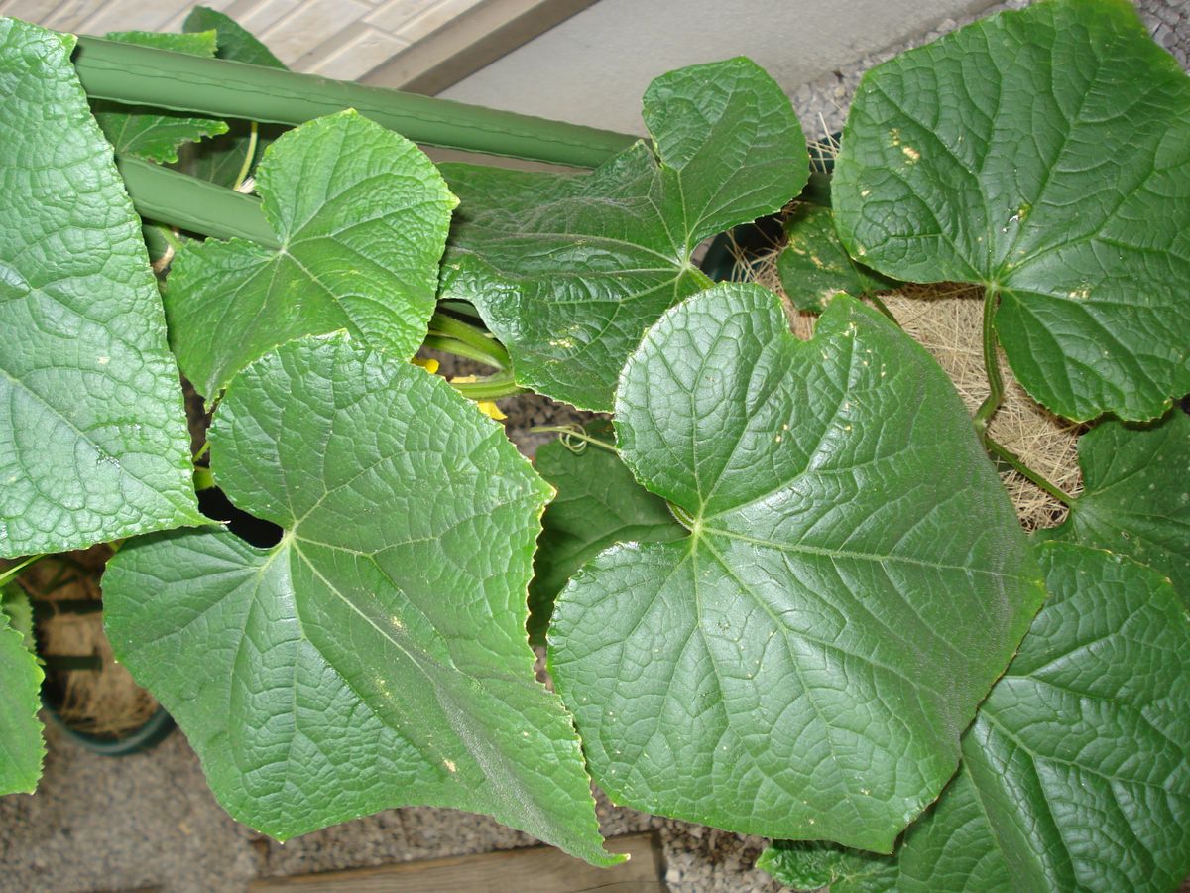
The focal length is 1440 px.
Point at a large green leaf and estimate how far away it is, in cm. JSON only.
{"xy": [792, 579], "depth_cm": 50.9}
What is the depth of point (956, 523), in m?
0.521
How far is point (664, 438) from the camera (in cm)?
50.8
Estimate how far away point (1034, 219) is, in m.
0.561
